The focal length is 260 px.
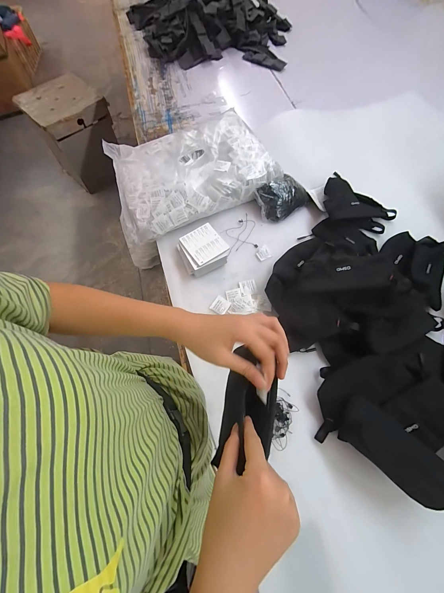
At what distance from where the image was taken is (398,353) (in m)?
0.502

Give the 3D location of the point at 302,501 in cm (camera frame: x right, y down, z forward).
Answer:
(14.7, 37.3, 46.7)

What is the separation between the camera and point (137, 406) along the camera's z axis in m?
0.286

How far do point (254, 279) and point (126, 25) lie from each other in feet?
5.270

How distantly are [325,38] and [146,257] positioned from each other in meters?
1.631

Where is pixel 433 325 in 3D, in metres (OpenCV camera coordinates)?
(0.468, 0.064, 0.566)

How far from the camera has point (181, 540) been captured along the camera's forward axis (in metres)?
0.309

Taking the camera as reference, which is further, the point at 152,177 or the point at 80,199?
the point at 80,199

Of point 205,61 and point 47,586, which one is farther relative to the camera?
point 205,61

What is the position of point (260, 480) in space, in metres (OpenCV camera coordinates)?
(0.033, 0.157, 0.219)

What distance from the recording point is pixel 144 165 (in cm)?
71.2

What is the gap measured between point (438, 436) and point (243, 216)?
25.39 inches

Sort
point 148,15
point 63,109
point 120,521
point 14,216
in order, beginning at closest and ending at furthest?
point 120,521
point 148,15
point 63,109
point 14,216

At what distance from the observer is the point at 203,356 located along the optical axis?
30.0 cm

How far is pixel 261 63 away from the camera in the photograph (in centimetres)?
111.3

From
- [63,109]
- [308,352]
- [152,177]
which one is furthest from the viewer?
[63,109]

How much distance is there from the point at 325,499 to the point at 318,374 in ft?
0.723

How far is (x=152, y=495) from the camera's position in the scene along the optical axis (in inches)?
9.80

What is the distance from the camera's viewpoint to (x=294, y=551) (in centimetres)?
44.0

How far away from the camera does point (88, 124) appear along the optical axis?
1568mm

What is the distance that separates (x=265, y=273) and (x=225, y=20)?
1.246 meters

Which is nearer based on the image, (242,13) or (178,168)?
(178,168)

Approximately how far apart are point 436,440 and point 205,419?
42.0 cm
